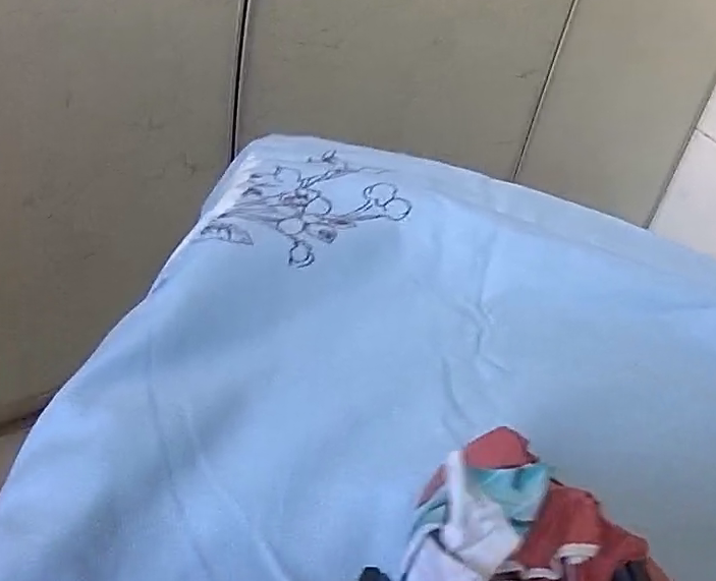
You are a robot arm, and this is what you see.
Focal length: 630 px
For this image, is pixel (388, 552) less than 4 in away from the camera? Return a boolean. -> False
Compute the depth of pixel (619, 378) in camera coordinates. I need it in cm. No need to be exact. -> 21 cm
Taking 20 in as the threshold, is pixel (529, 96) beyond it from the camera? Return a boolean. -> True
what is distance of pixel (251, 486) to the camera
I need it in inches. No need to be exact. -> 6 in
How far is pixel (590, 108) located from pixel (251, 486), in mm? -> 816 mm
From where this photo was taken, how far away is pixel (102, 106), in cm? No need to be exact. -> 54 cm
